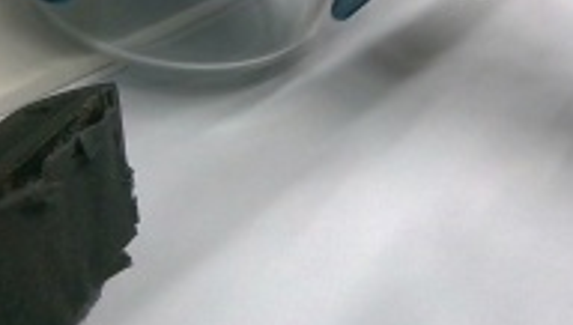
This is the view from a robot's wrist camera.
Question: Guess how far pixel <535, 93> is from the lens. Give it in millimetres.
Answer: 316

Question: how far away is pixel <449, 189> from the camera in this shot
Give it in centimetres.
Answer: 26.0

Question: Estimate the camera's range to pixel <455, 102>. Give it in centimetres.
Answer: 29.7

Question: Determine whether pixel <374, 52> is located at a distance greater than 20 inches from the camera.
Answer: No.

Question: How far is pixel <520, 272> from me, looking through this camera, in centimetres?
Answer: 23.9

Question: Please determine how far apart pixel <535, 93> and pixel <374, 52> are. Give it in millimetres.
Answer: 87

